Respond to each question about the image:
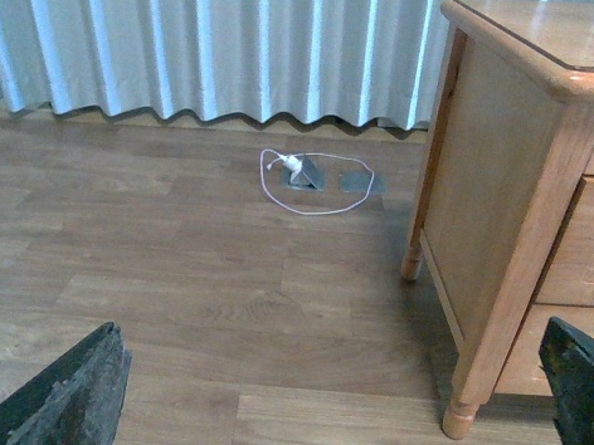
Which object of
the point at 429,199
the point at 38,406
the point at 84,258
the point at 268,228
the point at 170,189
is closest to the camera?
the point at 38,406

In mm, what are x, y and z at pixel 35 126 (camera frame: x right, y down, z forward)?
(-854, -315, 1617)

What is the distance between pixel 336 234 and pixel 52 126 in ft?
3.494

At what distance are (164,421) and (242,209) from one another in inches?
24.31

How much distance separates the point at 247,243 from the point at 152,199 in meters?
0.306

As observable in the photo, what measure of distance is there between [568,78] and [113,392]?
43.1 cm

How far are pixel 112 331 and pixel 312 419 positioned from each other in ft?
2.232

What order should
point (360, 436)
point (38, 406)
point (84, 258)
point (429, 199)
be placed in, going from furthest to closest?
1. point (84, 258)
2. point (429, 199)
3. point (360, 436)
4. point (38, 406)

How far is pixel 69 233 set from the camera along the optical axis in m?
1.097

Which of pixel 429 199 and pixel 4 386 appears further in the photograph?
pixel 429 199

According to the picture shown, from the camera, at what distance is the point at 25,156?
1.420m

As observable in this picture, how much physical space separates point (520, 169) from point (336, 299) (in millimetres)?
514

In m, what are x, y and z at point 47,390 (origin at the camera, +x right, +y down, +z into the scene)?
(-0.038, 0.025, 0.073)

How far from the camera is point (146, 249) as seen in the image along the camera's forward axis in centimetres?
106.2

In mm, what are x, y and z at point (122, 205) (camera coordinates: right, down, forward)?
(-425, -41, 1211)

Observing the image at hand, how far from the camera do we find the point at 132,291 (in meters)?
0.945

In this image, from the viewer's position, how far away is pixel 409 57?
5.108 feet

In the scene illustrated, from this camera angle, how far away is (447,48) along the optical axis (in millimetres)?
764

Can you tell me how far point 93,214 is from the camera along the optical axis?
1.169 meters

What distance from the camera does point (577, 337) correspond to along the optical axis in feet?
0.301

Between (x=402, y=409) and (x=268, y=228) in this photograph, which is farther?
(x=268, y=228)

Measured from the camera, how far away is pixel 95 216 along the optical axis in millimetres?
1159

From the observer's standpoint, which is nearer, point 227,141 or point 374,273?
point 374,273
